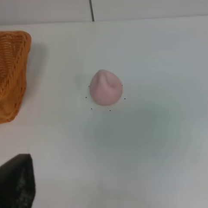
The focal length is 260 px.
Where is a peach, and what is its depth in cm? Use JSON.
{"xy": [106, 88], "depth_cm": 47.8}
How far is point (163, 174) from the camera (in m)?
0.396
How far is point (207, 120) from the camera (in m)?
0.457
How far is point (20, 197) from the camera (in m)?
0.099
